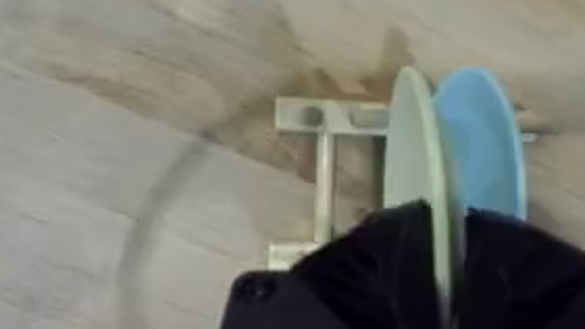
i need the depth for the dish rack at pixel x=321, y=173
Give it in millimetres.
~359 millimetres
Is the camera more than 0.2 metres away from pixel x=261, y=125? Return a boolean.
true
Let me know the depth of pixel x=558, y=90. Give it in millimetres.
~373 millimetres
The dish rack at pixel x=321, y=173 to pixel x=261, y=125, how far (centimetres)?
~3.7 centimetres
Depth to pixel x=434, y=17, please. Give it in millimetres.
~370 millimetres
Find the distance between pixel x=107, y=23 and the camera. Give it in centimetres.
~36.4 centimetres
